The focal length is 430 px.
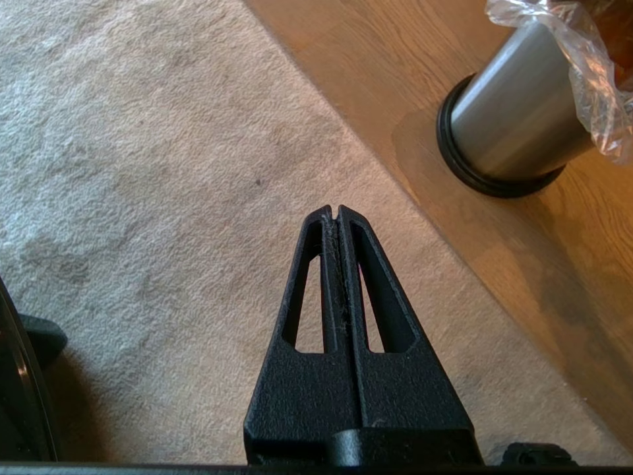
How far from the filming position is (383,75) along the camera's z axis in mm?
786

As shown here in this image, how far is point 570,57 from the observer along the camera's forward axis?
1.453 feet

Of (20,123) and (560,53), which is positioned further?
(20,123)

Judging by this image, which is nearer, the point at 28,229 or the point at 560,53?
the point at 560,53

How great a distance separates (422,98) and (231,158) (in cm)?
35.6

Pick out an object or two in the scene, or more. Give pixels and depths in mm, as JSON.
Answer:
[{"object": "trash bin", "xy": [512, 134], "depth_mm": 615}]

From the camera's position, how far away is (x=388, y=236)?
71.2 centimetres

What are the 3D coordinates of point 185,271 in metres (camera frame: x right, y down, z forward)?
(-0.212, 0.056, 0.685)

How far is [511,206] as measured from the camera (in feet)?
2.448

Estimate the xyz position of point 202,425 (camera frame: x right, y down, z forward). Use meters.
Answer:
(-0.175, 0.286, 0.642)

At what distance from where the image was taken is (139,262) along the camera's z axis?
684mm

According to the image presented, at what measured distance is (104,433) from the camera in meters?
0.631

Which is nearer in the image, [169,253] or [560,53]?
[560,53]

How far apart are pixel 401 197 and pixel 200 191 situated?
33.9 centimetres

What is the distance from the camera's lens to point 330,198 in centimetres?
71.6

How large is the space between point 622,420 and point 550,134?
0.469 metres

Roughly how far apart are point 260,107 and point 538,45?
434mm

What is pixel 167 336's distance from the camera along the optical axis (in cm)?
66.3
